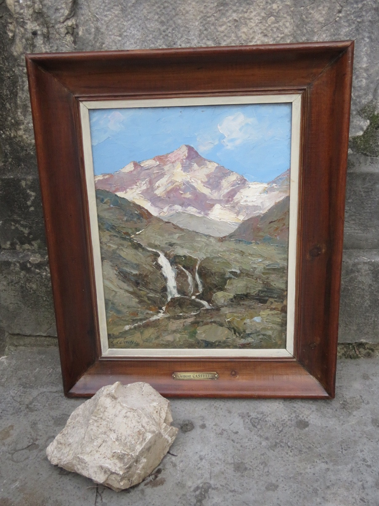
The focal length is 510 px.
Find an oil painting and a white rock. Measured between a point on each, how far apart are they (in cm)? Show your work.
Oil painting: at (194, 223), depth ≈ 81.9 cm
White rock: at (116, 435), depth ≈ 69.3 cm
Gap in the image plane ≈ 31.4 cm
Depth gap = 81.9 − 69.3 = 12.6 cm
Total distance = √(gap in the image plane² + depth gap²) = √(31.4² + 12.6²) = 33.8 cm
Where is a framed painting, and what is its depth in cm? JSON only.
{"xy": [195, 215], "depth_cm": 81.6}
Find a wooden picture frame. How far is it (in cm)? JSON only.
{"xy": [311, 210], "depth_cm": 79.6}
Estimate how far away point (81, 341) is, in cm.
85.5
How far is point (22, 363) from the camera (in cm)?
95.8
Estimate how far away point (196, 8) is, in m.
0.815
